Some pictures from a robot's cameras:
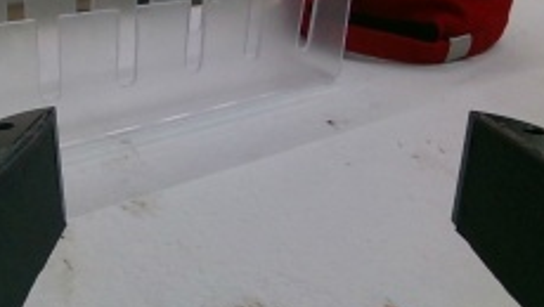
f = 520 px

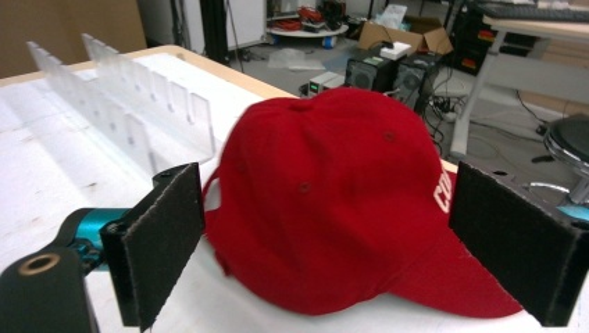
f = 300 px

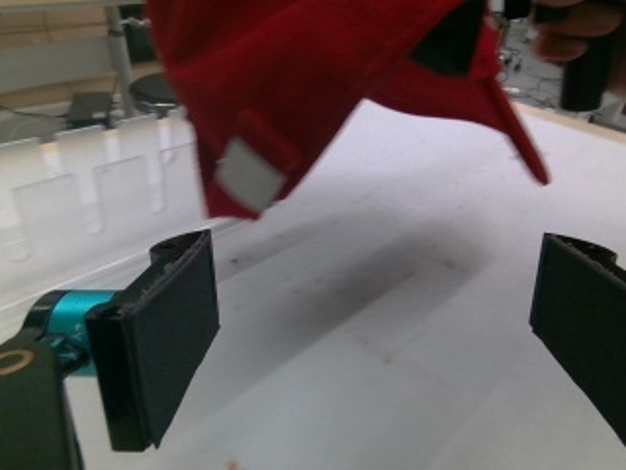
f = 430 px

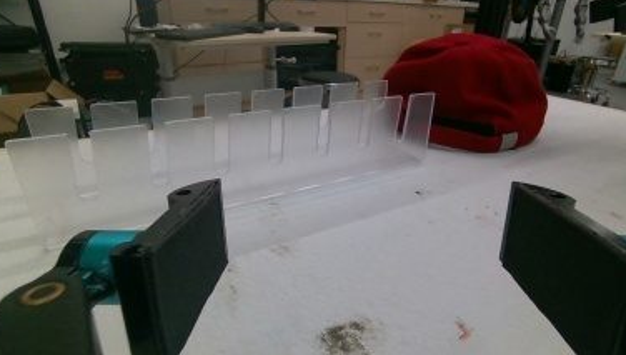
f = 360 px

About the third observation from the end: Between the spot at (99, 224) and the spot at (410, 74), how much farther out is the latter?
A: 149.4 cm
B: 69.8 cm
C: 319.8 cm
A
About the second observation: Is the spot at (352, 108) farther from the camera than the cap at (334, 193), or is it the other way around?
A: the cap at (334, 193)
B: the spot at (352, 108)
B
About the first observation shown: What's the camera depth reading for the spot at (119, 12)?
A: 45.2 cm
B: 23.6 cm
B
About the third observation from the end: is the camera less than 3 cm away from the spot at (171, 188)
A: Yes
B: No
B
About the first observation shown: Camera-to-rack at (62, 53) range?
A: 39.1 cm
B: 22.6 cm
B
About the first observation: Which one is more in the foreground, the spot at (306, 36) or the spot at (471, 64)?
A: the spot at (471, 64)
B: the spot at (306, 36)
B
